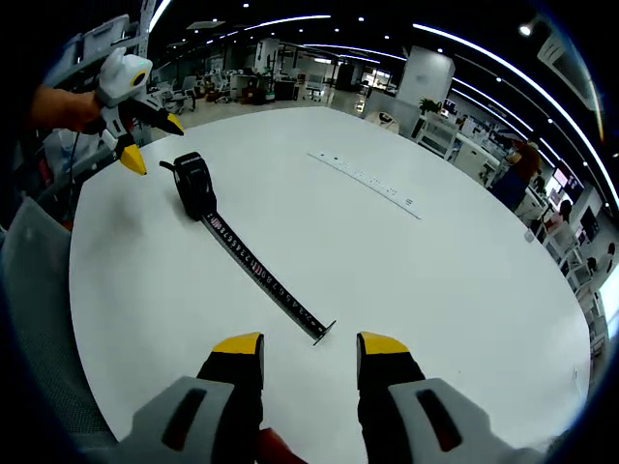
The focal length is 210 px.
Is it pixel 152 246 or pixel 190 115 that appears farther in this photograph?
pixel 190 115

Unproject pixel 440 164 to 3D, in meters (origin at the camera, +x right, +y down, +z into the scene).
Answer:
(0.499, -0.293, 0.650)

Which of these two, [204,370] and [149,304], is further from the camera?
[149,304]

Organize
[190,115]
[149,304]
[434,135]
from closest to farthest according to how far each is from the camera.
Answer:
1. [149,304]
2. [434,135]
3. [190,115]

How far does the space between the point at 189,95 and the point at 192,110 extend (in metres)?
0.416

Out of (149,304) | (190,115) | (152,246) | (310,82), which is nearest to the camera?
(149,304)

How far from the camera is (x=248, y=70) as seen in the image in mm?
3566

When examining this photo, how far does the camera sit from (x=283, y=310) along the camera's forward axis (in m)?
0.205

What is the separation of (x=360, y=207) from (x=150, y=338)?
36.4 cm

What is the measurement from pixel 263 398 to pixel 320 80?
6.251 metres

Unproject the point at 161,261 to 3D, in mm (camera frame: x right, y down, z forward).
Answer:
(-198, 29, 212)

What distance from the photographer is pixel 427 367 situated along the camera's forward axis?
0.570 ft

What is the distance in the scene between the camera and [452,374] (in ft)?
0.543

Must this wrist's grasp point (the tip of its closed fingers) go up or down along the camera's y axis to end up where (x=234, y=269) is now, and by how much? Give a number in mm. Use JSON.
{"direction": "up", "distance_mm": 27}

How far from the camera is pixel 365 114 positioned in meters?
1.399

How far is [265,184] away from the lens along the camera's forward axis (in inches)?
13.88

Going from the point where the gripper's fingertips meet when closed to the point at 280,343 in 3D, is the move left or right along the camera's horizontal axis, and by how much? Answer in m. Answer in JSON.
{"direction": "left", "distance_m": 0.035}

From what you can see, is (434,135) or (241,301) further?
(434,135)

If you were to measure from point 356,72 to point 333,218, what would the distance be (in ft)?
21.251

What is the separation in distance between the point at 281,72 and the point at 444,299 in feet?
19.821

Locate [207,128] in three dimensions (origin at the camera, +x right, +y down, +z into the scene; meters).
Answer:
(-0.352, -0.373, 0.544)

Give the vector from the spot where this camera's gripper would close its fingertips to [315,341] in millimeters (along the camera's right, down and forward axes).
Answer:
(-1, 40, 61)

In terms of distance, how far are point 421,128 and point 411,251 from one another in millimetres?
2698

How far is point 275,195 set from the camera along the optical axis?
0.333 m

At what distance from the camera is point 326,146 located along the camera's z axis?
0.520 meters

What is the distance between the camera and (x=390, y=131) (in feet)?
2.683

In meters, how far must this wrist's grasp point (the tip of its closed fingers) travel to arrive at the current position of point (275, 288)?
0.099
